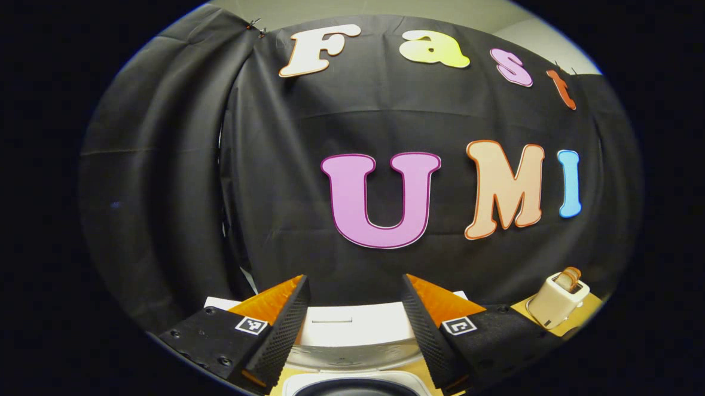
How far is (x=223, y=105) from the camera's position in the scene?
16.44 inches

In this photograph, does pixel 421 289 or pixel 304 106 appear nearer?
pixel 421 289

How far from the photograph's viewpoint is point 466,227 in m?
0.44

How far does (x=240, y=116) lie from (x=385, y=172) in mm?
474

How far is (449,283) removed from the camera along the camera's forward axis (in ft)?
1.53

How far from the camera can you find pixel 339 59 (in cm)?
46.6

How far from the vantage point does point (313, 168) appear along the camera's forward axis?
0.51 metres

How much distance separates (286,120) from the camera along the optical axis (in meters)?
0.51

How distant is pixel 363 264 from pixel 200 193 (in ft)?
1.60

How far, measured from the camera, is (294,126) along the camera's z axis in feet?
1.68

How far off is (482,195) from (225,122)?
30.24 inches

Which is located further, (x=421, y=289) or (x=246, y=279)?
(x=246, y=279)

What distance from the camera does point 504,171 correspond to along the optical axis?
39.1 centimetres

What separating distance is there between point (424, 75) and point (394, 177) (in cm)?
36.2

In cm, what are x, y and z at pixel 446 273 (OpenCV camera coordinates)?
(27.0, 24.9, 46.4)

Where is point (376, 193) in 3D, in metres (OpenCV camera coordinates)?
(0.061, -0.014, 0.486)

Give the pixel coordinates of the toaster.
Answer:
[557,301]
